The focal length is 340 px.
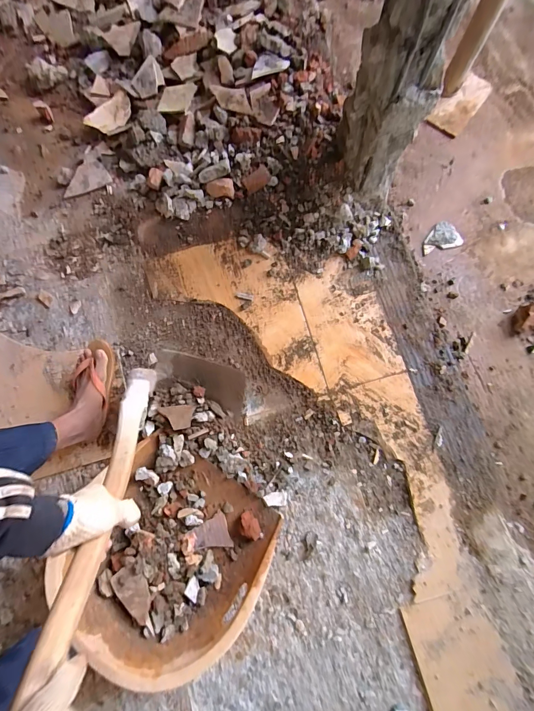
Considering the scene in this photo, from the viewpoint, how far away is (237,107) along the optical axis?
90.6cm

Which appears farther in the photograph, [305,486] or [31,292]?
[31,292]

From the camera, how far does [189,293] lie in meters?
0.913

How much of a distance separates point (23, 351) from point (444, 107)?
1.401 m

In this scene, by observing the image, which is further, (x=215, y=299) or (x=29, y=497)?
(x=215, y=299)

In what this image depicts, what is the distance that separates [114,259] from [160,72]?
55.7 centimetres

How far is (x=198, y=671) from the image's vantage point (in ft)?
2.058

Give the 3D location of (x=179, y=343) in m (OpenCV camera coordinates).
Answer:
(-0.231, -0.031, 0.894)

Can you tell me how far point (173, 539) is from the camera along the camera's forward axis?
0.788 metres

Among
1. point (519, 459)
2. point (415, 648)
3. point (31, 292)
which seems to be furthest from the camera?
point (31, 292)

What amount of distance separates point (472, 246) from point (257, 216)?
0.606 metres

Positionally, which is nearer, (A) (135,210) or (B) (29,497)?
(B) (29,497)

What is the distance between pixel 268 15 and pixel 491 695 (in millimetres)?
1739

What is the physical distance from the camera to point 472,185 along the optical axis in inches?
39.08

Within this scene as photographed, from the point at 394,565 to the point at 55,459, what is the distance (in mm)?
838

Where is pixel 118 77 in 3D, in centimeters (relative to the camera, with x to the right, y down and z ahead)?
(-45.1, -84.4, 102.9)

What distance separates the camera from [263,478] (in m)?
0.821

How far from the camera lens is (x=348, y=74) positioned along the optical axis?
1.086 metres

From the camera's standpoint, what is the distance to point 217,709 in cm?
73.4

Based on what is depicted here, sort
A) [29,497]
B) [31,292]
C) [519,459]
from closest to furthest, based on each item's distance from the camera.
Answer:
[29,497] < [519,459] < [31,292]

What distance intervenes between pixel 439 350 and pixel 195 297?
64.1 cm

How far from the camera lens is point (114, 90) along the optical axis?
100.7 cm

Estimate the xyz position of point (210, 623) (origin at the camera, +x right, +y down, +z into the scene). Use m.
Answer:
(-0.120, 0.570, 0.722)
